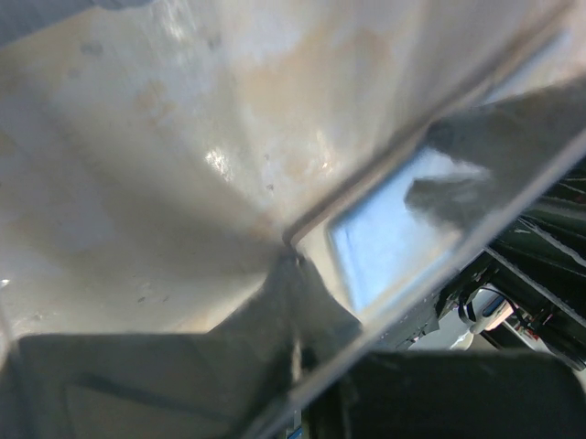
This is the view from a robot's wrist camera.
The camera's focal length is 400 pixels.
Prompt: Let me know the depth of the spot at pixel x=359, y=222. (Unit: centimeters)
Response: 15.0 cm

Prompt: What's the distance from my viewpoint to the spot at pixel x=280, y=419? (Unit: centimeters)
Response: 5.9 cm

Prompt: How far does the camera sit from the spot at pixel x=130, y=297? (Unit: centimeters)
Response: 10.8 cm

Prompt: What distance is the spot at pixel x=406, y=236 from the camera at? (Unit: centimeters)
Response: 18.1 cm

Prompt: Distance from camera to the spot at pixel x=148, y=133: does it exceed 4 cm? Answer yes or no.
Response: yes

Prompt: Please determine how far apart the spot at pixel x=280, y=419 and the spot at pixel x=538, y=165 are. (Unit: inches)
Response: 4.7 in

